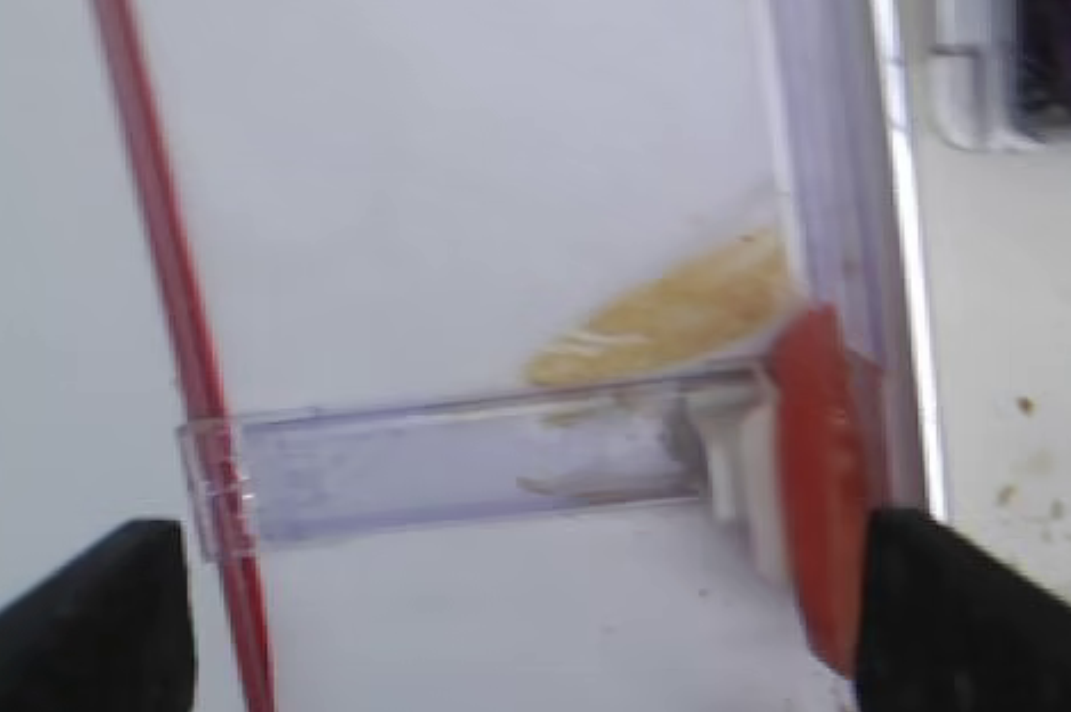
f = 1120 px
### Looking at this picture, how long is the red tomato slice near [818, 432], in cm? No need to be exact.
Somewhere around 8cm.

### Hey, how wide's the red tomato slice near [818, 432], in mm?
I'd estimate 19mm.

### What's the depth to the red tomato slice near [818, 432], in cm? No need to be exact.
23cm from the camera.

